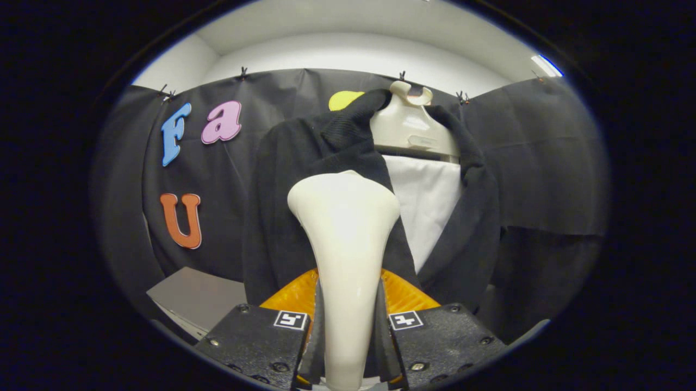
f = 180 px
Let me know the depth of the point at 309,279. Measure in cm.
11.4 cm

Work out which of the point at 237,246 and the point at 439,155 is closer to the camera.
The point at 439,155

Okay, the point at 305,296 versus the white panel located at 427,201: which one's closer to the camera?
The point at 305,296

What distance separates the point at 317,234 from the camera (cm)?
12.2 cm

How far back from the lens is the point at 328,75 (cm)?
60.2 cm

Estimate how far the point at 309,279 lies from the white panel located at 427,201 in the physical scene. Measure in cm.
15.6 cm

